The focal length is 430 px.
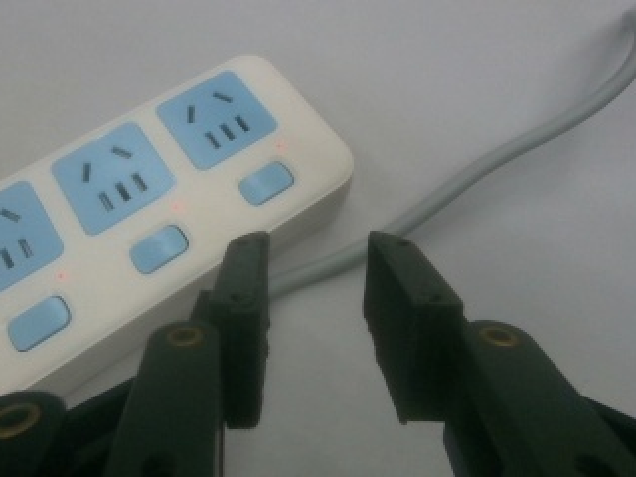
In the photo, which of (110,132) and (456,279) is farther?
(456,279)

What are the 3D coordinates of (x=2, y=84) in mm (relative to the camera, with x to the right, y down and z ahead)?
(-148, -73, 189)

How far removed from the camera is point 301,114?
160 mm

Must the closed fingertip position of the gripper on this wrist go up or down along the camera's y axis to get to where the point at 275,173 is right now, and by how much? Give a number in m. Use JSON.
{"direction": "up", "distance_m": 0.029}

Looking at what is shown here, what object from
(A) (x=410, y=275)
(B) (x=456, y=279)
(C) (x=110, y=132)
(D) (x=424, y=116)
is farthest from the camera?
(D) (x=424, y=116)

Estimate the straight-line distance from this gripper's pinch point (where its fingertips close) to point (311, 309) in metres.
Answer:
0.053

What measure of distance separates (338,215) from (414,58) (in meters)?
0.093

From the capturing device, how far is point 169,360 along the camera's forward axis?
0.063 metres

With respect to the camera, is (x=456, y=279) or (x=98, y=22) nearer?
(x=456, y=279)

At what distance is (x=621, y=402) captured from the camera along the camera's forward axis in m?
0.160

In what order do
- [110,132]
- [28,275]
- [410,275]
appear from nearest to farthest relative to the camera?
[410,275] < [28,275] < [110,132]

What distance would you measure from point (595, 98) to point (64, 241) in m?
0.202

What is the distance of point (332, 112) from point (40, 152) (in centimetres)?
13.1

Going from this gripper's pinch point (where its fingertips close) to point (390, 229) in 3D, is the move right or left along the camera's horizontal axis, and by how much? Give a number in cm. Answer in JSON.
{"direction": "right", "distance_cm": 2.8}

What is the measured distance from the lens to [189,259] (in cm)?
13.5

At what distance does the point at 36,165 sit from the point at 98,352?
7.0cm

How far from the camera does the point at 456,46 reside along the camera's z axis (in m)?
0.217

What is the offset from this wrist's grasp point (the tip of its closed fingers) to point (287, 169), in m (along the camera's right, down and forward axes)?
(-0.010, -0.030, 0.038)

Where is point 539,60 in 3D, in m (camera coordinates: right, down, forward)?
(0.106, -0.086, 0.218)

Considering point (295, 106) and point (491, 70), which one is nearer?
point (295, 106)

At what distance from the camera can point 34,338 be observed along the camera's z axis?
0.122m

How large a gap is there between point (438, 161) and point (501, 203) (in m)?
0.031

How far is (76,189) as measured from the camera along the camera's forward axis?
140mm

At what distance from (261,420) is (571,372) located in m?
0.112

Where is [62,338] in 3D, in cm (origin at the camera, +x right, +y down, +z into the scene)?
(-7.7, 3.0, 12.3)

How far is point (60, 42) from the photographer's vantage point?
20.1 cm

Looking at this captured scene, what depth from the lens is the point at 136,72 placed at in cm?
19.8
